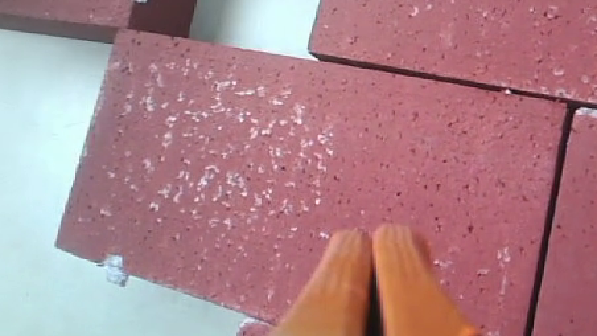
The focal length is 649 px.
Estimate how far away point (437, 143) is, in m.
0.280
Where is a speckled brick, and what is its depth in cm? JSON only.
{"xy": [289, 159], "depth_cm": 30.4}
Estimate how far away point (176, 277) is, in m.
0.313
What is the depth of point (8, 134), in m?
0.441
